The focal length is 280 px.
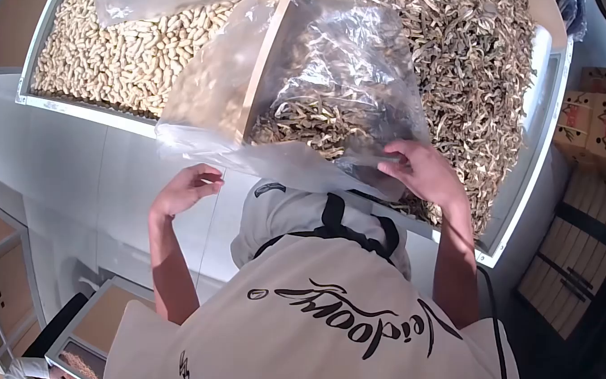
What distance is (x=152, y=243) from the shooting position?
1.293 feet

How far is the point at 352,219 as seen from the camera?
43.4cm

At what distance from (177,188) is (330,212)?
0.249 metres

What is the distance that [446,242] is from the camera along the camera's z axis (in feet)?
1.204

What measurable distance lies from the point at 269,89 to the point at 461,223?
0.399 metres

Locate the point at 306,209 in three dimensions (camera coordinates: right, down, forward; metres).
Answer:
(0.006, 0.032, 0.444)

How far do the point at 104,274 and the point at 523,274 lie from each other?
11.615ft

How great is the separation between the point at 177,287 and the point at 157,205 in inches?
5.39

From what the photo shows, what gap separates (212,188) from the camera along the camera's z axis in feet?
1.560

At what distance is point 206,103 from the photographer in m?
0.552

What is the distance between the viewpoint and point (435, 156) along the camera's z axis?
36.4cm

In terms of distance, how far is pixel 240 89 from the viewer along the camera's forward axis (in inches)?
20.93

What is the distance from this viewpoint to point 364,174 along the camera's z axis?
1.987 feet

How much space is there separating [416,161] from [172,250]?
402 mm

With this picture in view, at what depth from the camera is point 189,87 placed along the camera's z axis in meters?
0.540

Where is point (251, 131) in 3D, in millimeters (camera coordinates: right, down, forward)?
(-97, -111, 512)

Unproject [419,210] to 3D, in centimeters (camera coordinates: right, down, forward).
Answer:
(28.1, 4.5, 62.7)
